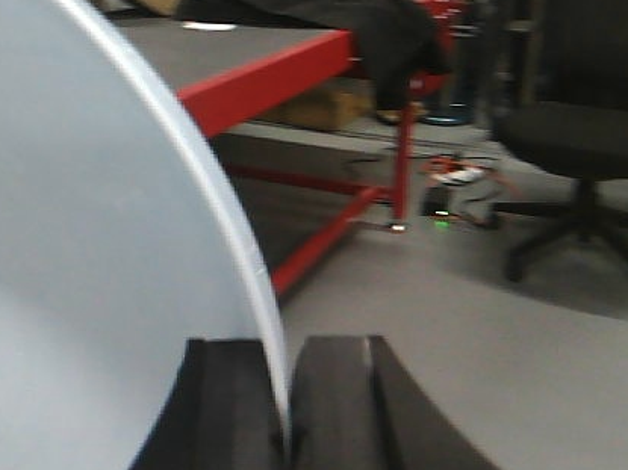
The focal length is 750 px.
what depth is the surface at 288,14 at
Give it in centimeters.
Roughly 130.2 cm.
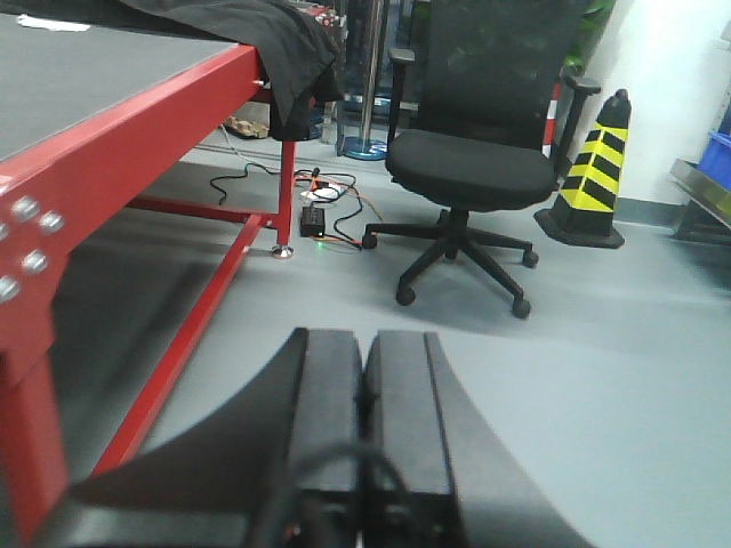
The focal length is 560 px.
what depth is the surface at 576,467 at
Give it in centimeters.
Roughly 128.3 cm.
